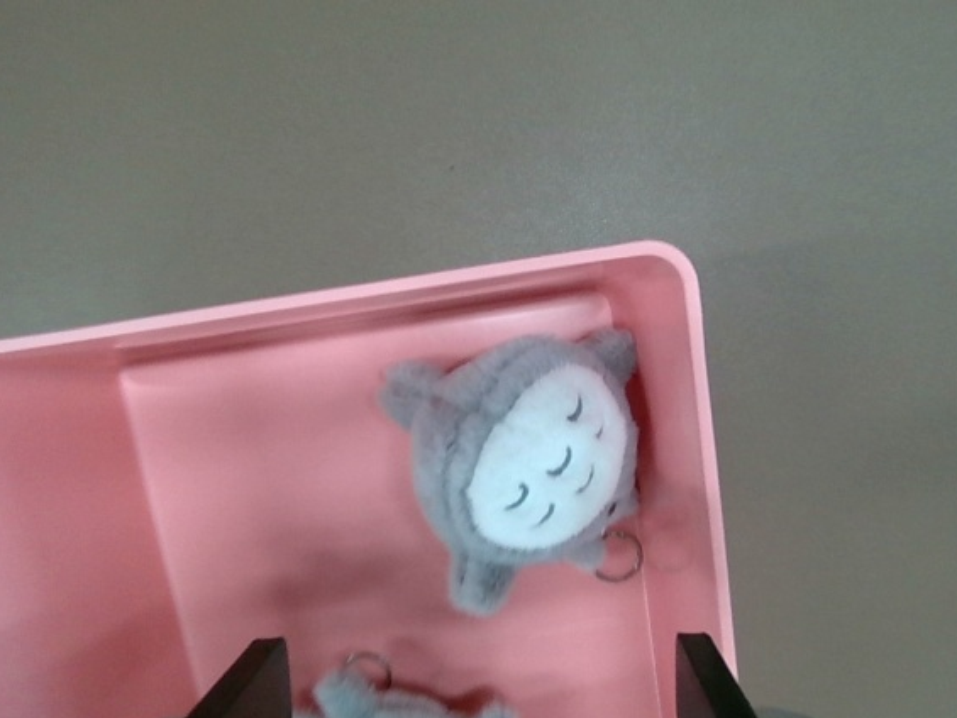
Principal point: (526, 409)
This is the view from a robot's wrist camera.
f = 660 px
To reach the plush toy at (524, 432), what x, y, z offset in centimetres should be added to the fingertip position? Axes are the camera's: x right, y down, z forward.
(1.0, -5.2, 6.3)
